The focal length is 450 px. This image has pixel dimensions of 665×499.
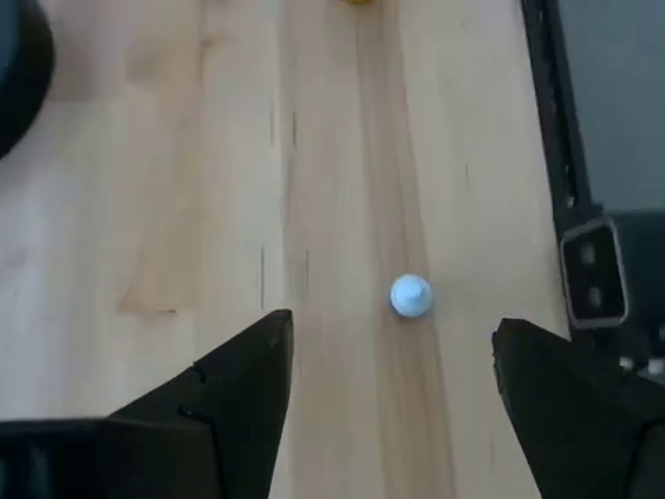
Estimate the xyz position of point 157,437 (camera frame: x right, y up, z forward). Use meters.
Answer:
(-0.017, -0.019, 0.045)

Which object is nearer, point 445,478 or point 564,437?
point 564,437

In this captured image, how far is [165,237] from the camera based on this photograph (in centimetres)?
24.2

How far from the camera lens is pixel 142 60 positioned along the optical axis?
26.5 centimetres

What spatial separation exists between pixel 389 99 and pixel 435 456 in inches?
7.30

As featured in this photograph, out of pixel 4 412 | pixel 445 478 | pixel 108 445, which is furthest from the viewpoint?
pixel 4 412

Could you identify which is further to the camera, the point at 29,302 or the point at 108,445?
the point at 29,302

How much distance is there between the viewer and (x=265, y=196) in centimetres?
24.1

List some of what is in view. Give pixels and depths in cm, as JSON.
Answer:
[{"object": "white-capped vial", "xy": [410, 294], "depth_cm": 18.7}, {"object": "black frame rail", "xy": [550, 112], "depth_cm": 23.6}]

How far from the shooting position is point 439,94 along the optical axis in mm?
244

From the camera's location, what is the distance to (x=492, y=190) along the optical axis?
23.1 cm

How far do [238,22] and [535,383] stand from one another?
0.257m

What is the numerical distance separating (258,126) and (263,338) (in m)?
0.185

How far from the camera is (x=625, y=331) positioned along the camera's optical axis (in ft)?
0.563

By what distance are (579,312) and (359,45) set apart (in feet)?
0.602

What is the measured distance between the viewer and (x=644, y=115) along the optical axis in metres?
0.230

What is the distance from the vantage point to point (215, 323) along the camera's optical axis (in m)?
0.230

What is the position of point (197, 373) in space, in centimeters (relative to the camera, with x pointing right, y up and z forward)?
(-2.2, -2.0, 7.3)
